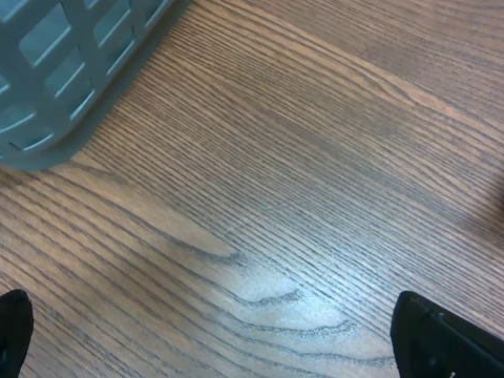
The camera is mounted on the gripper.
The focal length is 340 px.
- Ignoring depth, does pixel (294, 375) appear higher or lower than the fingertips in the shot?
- lower
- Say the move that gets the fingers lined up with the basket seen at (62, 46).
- left 2.2 inches, up 2.5 inches
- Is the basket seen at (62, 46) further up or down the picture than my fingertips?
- up
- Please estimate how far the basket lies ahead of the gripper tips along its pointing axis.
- 2.8 inches
